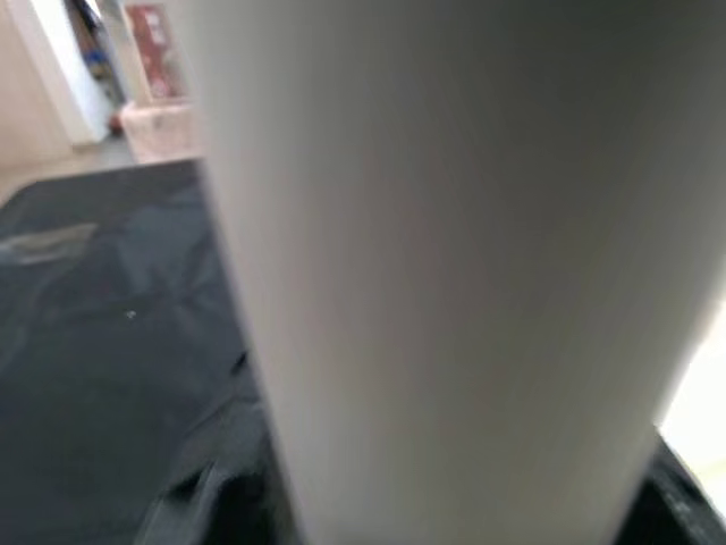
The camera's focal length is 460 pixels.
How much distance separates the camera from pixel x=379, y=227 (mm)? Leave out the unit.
44

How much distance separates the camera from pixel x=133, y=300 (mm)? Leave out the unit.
349

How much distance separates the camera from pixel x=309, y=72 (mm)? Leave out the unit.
40

